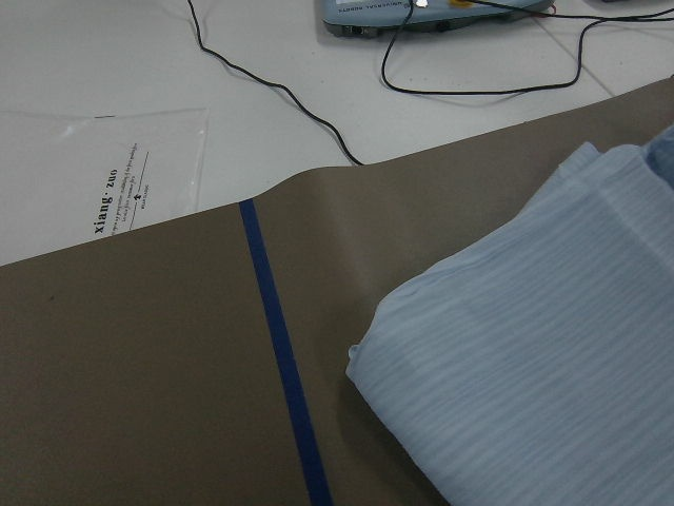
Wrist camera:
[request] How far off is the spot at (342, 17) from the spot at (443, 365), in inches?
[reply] 20.0 in
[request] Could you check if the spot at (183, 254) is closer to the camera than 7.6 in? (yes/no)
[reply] No
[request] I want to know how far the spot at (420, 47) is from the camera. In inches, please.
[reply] 24.0 in
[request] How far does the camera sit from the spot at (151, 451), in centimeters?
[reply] 25.3 cm
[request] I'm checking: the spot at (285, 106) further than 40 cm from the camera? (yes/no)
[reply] Yes
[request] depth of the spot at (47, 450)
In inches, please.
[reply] 10.2 in
